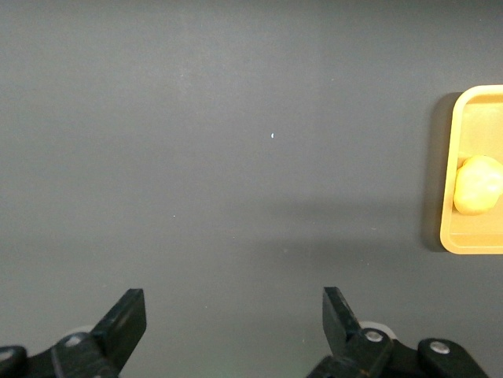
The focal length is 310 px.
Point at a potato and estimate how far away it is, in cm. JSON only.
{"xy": [476, 185], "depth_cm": 45.6}
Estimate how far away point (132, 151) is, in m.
0.514
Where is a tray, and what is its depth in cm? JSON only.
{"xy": [471, 241], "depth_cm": 50.2}
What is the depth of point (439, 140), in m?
0.487
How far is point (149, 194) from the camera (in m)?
0.529
